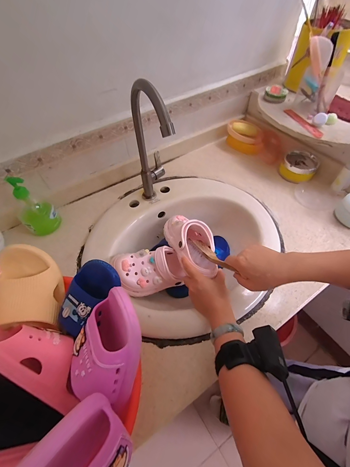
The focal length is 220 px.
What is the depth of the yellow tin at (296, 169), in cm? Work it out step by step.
Endpoints: (278, 167), (318, 167)
True span ≈ 12.6 cm
Span in pixels = 318 - 278 = 40 px
Depth = focal length × true span / span in pixels = 220 × 12.6 / 40 = 69.3 cm
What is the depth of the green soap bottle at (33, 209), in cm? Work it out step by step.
Endpoints: (4, 179), (55, 230)
True span ≈ 18.3 cm
Span in pixels = √((55 - 4)² + (230 - 179)²) = 72 px
Depth = focal length × true span / span in pixels = 220 × 18.3 / 72 = 55.9 cm
